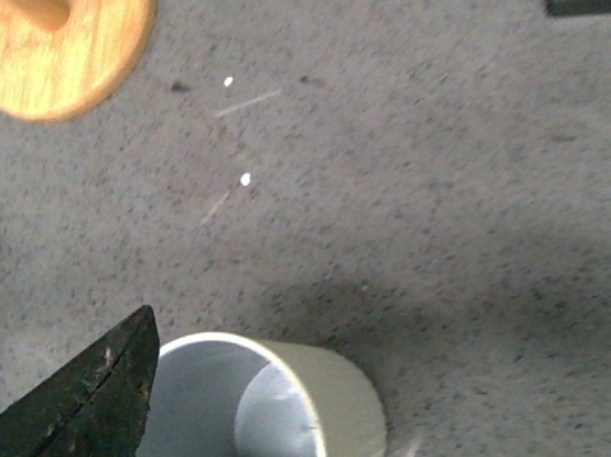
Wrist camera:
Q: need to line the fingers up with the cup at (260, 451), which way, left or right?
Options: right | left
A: left
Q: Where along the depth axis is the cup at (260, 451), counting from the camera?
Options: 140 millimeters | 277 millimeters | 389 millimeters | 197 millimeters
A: 277 millimeters
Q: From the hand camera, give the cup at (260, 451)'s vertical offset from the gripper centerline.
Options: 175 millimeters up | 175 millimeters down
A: 175 millimeters down
